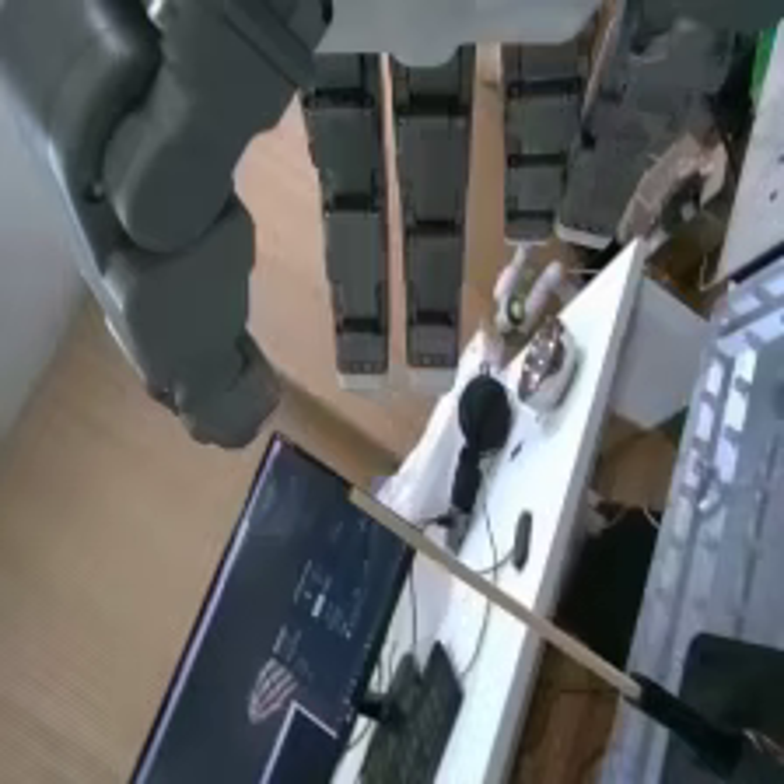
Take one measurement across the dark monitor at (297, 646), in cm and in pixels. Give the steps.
Actual size ≈ 32.4 cm
Edge pixels: (205, 608), (370, 677)
Size in pixels = √((370 − 205)² + (677 − 608)²) = 179 px
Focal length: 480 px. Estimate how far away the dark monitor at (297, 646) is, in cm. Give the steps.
Distance = focal length × actual size / size in pixels = 480 × 32.4 / 179 = 86.9 cm
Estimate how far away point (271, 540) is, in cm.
91.6
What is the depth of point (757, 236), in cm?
31.8
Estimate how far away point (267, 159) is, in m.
2.881
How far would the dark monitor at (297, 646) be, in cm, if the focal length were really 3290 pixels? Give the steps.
Distance = focal length × actual size / size in pixels = 3290 × 32.4 / 179 = 595.5 cm
